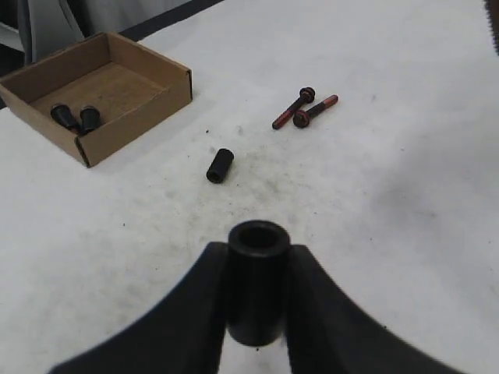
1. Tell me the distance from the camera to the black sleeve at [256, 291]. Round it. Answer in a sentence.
The black sleeve at [256, 291] is at a depth of 10 centimeters.
